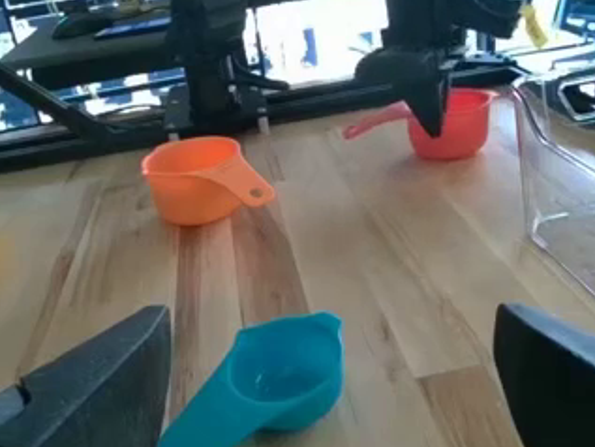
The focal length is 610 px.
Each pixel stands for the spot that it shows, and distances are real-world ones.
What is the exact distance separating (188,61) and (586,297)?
1.623 feet

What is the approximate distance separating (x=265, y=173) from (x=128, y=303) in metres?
0.226

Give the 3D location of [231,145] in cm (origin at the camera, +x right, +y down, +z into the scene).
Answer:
(-5.7, -6.7, 52.5)

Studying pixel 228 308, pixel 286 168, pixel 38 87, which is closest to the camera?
pixel 228 308

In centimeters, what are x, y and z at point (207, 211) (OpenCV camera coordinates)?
(-7.6, -1.0, 51.1)

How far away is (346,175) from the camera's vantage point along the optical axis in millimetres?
578

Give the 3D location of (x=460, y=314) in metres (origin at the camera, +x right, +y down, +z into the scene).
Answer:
(0.098, 0.055, 0.369)

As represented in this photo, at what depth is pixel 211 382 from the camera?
0.992 feet

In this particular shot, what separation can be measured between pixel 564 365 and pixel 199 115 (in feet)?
2.211

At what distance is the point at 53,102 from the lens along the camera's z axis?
717mm

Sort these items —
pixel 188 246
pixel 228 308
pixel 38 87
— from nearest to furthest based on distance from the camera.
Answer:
pixel 228 308, pixel 188 246, pixel 38 87

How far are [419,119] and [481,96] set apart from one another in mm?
82

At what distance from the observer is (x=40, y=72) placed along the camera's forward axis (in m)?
0.996

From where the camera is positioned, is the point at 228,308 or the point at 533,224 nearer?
the point at 228,308

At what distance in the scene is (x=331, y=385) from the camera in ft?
0.941

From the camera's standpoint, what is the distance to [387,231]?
0.471 meters

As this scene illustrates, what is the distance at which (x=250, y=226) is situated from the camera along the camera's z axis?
0.510 m

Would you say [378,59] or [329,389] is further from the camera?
[378,59]

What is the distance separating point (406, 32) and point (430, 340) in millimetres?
263

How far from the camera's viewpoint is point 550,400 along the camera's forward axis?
89mm

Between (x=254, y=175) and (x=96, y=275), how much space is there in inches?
5.81

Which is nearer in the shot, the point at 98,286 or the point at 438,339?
the point at 438,339

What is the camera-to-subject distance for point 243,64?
76.2cm
